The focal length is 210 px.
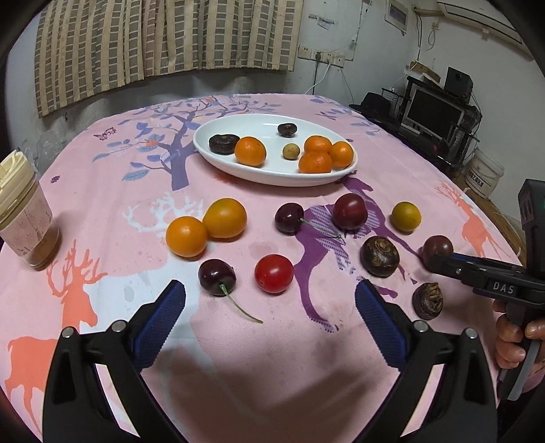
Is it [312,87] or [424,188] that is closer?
[424,188]

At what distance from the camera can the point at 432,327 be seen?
0.133 meters

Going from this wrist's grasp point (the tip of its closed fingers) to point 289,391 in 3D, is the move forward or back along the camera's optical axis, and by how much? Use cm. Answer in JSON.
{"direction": "back", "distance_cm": 2.7}

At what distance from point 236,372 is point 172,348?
0.046 metres

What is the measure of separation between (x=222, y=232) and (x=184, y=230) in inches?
1.34

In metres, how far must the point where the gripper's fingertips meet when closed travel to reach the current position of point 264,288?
0.021

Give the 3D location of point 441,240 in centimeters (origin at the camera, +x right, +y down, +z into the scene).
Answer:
(18.7, 1.8, 17.1)

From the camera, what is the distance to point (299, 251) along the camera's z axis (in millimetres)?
190

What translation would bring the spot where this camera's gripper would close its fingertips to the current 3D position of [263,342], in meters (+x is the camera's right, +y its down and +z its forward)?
(-0.004, 0.046, -0.003)

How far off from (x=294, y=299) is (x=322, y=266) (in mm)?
43

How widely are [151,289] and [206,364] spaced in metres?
0.074

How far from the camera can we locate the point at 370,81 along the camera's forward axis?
43.79 inches

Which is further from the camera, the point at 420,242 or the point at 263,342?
the point at 420,242

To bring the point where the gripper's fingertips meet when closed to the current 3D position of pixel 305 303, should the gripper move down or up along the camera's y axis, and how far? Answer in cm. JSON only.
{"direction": "down", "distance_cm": 2.7}

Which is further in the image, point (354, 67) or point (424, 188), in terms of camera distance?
point (354, 67)

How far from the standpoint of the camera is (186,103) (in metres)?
0.510

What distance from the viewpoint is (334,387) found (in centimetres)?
10.5

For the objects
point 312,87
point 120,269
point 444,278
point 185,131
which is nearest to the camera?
point 120,269

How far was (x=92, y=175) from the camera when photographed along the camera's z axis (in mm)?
240

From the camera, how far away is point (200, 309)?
0.459 feet

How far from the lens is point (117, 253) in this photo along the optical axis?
0.520 feet

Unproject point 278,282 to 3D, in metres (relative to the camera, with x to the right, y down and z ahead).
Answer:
(0.006, 0.041, 0.146)

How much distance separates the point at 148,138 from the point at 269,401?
43.9cm

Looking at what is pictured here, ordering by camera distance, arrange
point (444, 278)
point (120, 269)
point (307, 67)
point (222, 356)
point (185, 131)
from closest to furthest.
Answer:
point (222, 356)
point (120, 269)
point (444, 278)
point (185, 131)
point (307, 67)

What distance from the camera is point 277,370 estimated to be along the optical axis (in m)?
0.114

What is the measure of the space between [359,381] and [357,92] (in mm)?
1562

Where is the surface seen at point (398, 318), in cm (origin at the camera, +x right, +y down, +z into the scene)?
(5.3, 3.9, 6.9)
